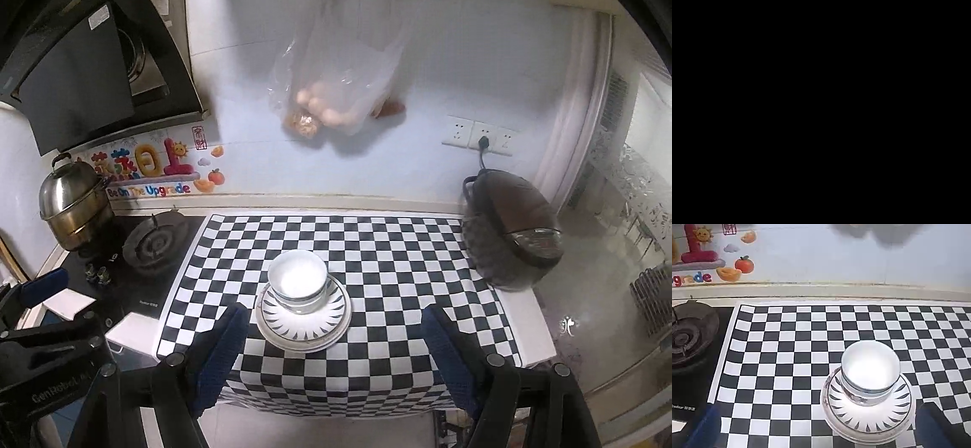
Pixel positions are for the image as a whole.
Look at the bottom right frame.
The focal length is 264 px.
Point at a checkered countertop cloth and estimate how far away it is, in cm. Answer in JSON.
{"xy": [857, 322], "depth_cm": 74.6}
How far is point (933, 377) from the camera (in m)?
0.607
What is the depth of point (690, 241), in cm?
69.8
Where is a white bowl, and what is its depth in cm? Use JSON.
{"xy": [870, 371], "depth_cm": 47.7}
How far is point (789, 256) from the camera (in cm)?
74.8
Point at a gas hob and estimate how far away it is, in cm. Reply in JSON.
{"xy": [679, 339], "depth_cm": 65.5}
